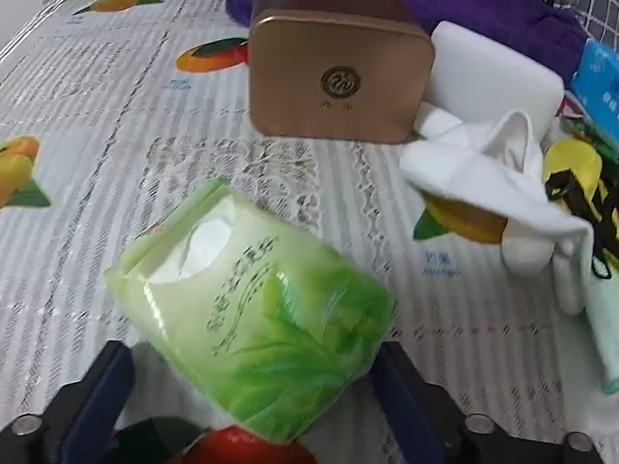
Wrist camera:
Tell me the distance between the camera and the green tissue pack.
About 3.7 in.
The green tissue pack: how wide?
About 2.7 in.
